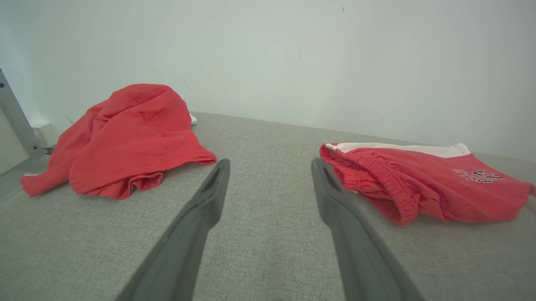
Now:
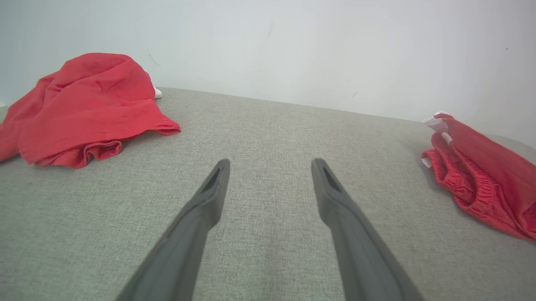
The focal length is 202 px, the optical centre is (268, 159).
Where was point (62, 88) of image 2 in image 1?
[109, 119]
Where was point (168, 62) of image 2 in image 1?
[200, 87]
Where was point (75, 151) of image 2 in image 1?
[120, 183]
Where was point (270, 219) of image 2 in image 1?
[310, 264]
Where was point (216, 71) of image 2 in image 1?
[245, 95]
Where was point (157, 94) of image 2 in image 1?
[193, 121]
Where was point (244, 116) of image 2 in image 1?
[276, 145]
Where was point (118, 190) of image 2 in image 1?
[160, 225]
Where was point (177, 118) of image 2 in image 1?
[212, 147]
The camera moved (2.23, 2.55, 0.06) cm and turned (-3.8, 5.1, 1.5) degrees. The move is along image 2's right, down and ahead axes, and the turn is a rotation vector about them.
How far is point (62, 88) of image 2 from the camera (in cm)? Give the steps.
Match in image 1: (109, 119)
Lens distortion: too large to triangulate
Depth ≈ 25.0 cm
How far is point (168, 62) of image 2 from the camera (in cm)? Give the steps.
Match in image 1: (200, 87)
Lens distortion: small
Corrected for the turn = (200, 87) rotated by (3.8, -5.1, -1.5) degrees = (175, 71)
Parallax in y = 71 − 62 = 9 px, too small to triangulate
Depth ≈ 54.5 cm
